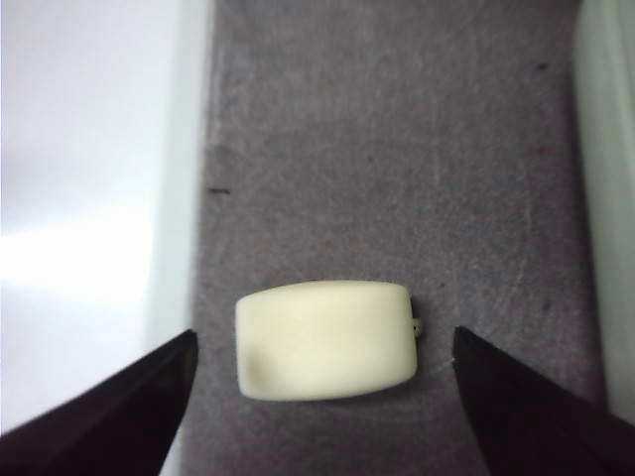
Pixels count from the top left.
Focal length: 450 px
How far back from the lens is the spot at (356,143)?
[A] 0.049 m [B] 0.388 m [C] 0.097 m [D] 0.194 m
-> [D]
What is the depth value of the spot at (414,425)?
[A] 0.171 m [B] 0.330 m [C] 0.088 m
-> [A]
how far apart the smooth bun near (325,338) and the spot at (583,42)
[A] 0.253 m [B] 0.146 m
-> [B]
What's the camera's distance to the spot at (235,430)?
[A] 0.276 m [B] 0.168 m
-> [B]
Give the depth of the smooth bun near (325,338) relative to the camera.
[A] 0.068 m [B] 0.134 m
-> [B]
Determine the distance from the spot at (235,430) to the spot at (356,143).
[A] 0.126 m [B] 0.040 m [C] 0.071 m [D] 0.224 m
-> [A]
